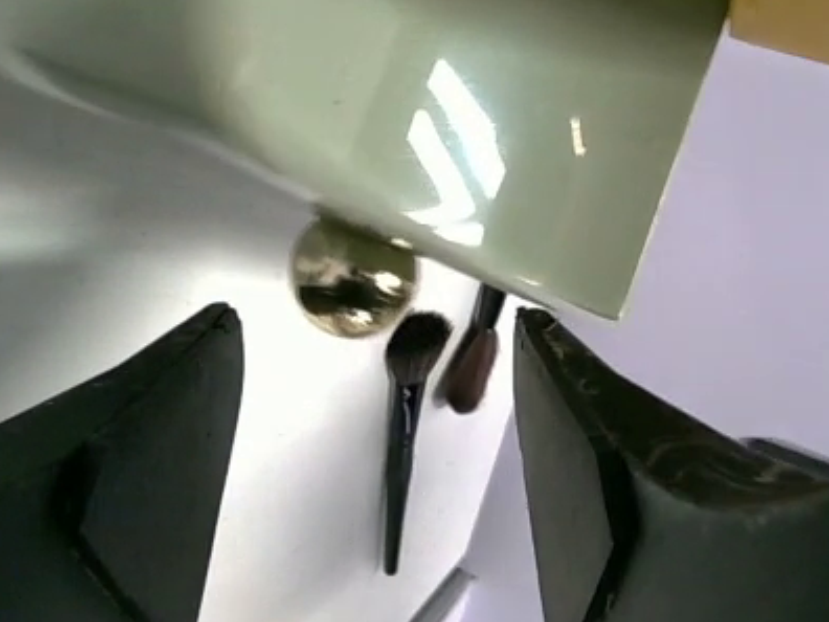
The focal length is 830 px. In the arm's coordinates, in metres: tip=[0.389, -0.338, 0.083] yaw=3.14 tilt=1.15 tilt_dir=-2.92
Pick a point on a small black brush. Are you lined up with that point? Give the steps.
Small black brush: pixel (417, 340)
Where the gripper would land if lowered vertically: (105, 231)
Error right in the picture: about 0.132 m
Error up in the picture: about -0.155 m
Picture right, in the arm's axes = (cos(yaw), sin(yaw)) = (cos(3.14), sin(3.14)) = (-1.000, 0.002)
Picture up, in the arm's axes = (-sin(yaw), cos(yaw)) = (-0.002, -1.000)
Move = error right * picture right + error up * picture up = 0.132 * (-1.000, 0.002) + (-0.155) * (-0.002, -1.000) = (-0.132, 0.155) m
Goal = tip + move = (0.389, -0.338) + (-0.132, 0.155) = (0.257, -0.183) m
Length of the move = sqrt((-0.132)^2 + 0.155^2) = 0.204 m
Lined up (within 0.02 m)? 0.204 >= 0.02, so no
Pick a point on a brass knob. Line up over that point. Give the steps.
Brass knob: pixel (352, 277)
Where the gripper would land if lowered vertically: (105, 231)
Error right in the picture: about -0.003 m
Error up in the picture: about 0.013 m (measured in the arm's xy plane; from this camera angle, the point appears below the landing spot)
Picture right, in the arm's axes = (cos(yaw), sin(yaw)) = (cos(3.14), sin(3.14)) = (-1.000, 0.002)
Picture up, in the arm's axes = (-sin(yaw), cos(yaw)) = (-0.002, -1.000)
Move = error right * picture right + error up * picture up = -0.003 * (-1.000, 0.002) + 0.013 * (-0.002, -1.000) = (0.003, -0.013) m
Goal = tip + move = (0.389, -0.338) + (0.003, -0.013) = (0.392, -0.351) m
Length of the move = sqrt(0.003^2 + (-0.013)^2) = 0.013 m
Lined up already (within 0.02 m)? 0.013 < 0.02, so yes
